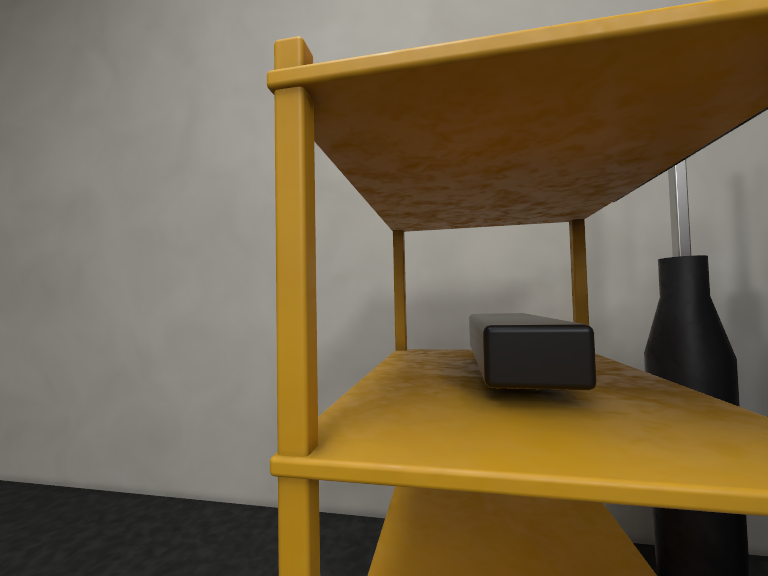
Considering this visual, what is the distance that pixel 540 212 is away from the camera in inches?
31.75

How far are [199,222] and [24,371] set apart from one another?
1.208m

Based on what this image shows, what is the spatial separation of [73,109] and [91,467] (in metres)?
1.749

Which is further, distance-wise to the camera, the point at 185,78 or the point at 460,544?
the point at 185,78

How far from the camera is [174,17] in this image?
1.654 metres

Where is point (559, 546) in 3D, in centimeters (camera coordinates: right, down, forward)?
(34.3, 50.5, 68.4)

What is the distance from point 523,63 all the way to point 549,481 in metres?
0.336

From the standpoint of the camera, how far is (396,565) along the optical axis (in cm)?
64.4

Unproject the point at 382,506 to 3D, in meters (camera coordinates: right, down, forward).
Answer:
(-0.006, 0.863, 1.385)

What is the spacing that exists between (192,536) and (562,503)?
1.290 m

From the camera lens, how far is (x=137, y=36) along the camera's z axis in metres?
1.691

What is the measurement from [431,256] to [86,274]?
1.661 meters

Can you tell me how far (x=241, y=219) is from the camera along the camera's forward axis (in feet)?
5.081

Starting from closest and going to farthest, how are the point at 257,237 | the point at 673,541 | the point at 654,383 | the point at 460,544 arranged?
the point at 654,383, the point at 460,544, the point at 673,541, the point at 257,237

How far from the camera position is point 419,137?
424 mm

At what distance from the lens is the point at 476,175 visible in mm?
558

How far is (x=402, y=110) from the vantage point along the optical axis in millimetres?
364

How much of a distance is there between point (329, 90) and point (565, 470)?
1.254ft

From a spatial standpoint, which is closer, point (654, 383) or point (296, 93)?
point (296, 93)

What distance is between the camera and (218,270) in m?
1.562

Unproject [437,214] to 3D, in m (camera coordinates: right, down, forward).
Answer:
(0.123, -0.169, 0.805)

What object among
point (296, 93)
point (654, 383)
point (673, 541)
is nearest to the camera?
point (296, 93)
